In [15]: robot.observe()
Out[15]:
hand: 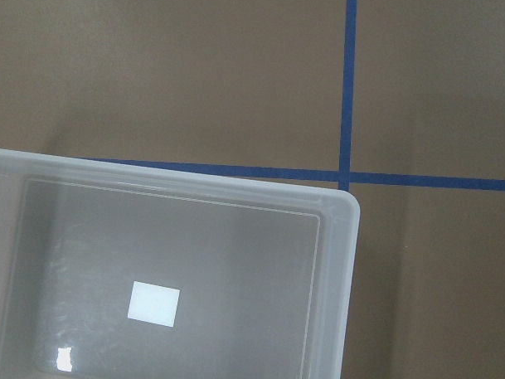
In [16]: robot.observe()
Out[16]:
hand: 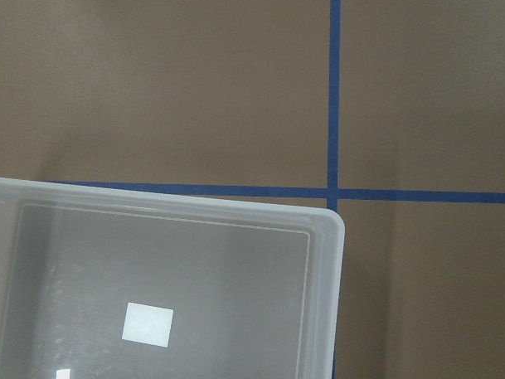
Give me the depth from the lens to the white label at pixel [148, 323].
About 36.9 centimetres.
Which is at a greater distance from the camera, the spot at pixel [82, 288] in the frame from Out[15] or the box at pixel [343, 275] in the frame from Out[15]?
The spot at pixel [82, 288] in the frame from Out[15].
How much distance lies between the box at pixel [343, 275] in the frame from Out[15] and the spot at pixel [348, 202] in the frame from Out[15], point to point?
About 4.9 centimetres.
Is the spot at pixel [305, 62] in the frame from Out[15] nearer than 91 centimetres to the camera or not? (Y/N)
Y.
